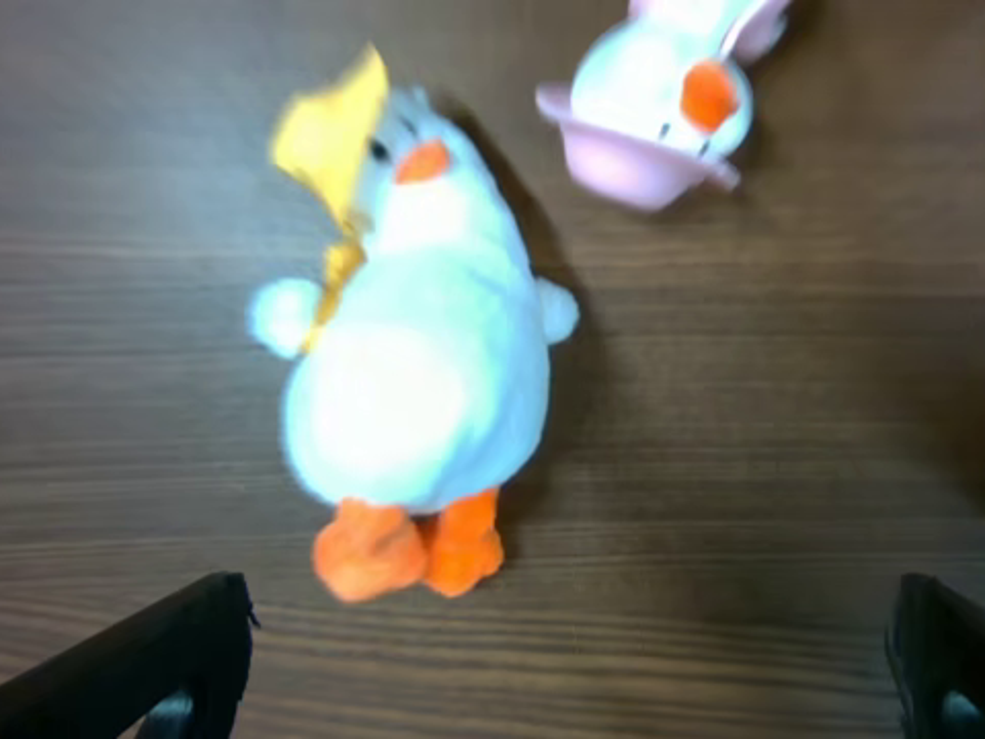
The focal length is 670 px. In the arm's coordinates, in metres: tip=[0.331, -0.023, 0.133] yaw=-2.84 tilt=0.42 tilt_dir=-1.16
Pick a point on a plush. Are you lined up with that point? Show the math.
Plush: pixel (419, 335)
Going straight down, the gripper lands at: (591, 452)
Gap right in the picture: about -0.044 m
Gap up in the picture: about 0.040 m
Picture right, in the arm's axes = (cos(yaw), sin(yaw)) = (cos(-2.84), sin(-2.84)) = (-0.955, -0.297)
Picture up, in the arm's axes = (-sin(yaw), cos(yaw)) = (0.297, -0.955)
Move = gap right * picture right + gap up * picture up = -0.044 * (-0.955, -0.297) + 0.040 * (0.297, -0.955) = (0.054, -0.025) m
Target = tip + move = (0.331, -0.023) + (0.054, -0.025) = (0.385, -0.048) m
Distance to move = sqrt(0.054^2 + (-0.025)^2) = 0.060 m
Lined up (within 0.02 m)? 0.060 >= 0.02, so no
